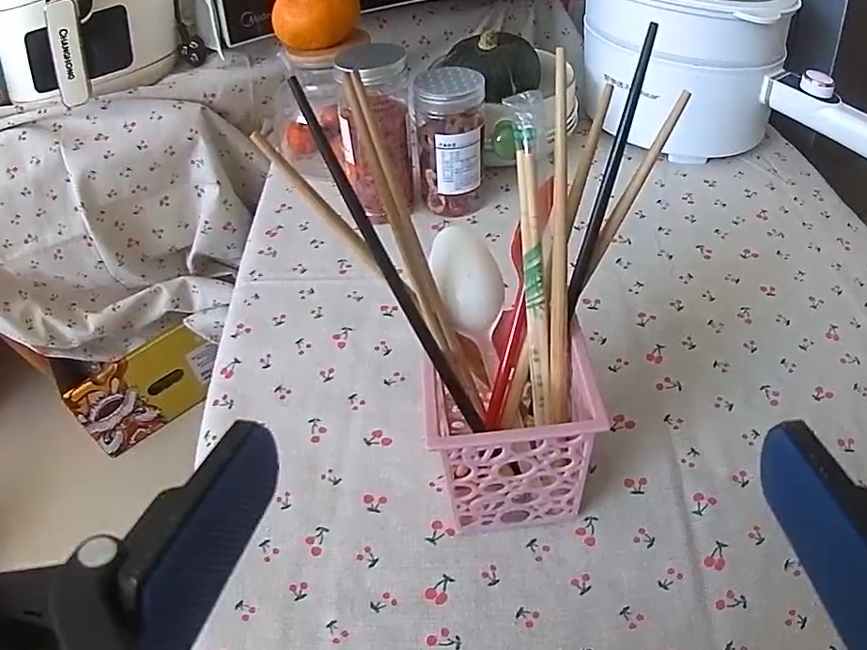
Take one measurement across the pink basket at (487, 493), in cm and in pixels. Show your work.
Actual size ≈ 7.2 cm
Edges: (440, 455), (606, 415)
Size in the image = √((606 − 440)² + (455 − 415)²) = 171 px
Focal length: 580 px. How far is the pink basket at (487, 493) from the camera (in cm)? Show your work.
Distance = focal length × actual size / size in the image = 580 × 7.2 / 171 = 24.4 cm
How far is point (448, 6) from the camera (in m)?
0.681
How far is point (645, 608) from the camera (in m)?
0.256
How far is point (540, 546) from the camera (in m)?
0.286
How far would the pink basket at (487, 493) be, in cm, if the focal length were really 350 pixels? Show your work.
Distance = focal length × actual size / size in the image = 350 × 7.2 / 171 = 14.7 cm
